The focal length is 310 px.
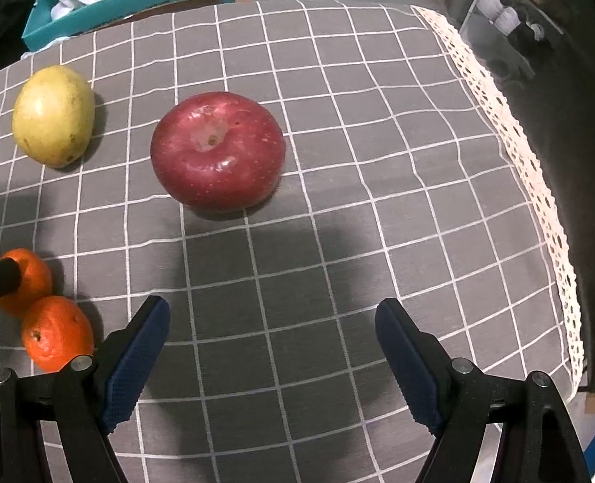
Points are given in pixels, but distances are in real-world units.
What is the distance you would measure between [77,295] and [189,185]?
11.0 centimetres

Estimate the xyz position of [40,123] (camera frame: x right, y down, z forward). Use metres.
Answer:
(-0.169, -0.076, 0.138)

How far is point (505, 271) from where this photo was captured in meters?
0.179

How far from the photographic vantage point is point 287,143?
0.208 meters

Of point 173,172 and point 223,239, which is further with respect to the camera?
point 223,239

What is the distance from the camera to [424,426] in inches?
5.67

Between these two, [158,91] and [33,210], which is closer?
[33,210]

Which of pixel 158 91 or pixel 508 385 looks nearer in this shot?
pixel 508 385

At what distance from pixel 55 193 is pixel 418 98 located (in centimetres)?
29.8

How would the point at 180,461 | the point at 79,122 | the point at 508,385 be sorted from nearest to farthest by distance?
the point at 508,385
the point at 180,461
the point at 79,122

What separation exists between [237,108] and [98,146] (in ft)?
0.439

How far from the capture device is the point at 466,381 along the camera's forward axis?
6.8 centimetres

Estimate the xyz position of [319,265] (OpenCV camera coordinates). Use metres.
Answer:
(0.013, 0.014, 0.182)

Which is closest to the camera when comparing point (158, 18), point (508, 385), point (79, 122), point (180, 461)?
point (508, 385)

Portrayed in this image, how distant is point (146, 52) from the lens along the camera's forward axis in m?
0.209

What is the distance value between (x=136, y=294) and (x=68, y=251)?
6.4cm

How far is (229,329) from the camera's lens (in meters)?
0.164

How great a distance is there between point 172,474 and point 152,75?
0.941 ft

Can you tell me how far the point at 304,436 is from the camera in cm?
14.0

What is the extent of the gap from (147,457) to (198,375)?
0.196 ft

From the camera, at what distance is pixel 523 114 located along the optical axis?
26.25 inches

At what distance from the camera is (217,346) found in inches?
6.27

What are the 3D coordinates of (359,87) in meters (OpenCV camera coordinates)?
(0.052, -0.123, 0.223)
